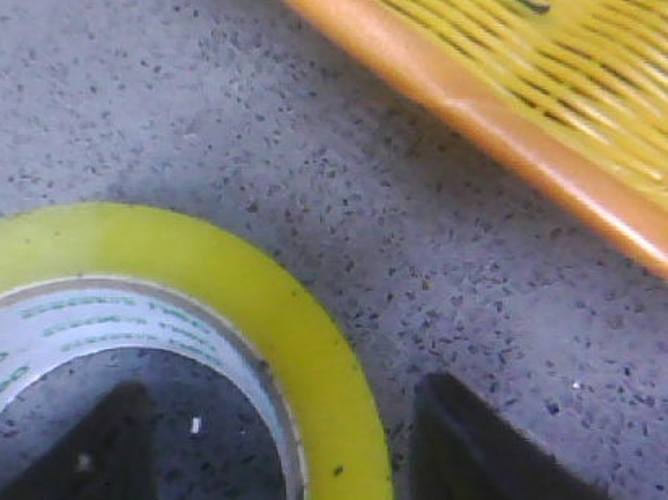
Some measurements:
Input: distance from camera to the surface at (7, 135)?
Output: About 207 millimetres from the camera.
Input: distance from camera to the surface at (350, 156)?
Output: About 211 millimetres from the camera.
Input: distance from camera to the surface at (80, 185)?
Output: About 203 millimetres from the camera.
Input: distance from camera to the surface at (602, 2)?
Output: About 226 millimetres from the camera.
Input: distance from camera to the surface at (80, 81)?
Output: About 213 millimetres from the camera.
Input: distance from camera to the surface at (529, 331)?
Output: About 198 millimetres from the camera.
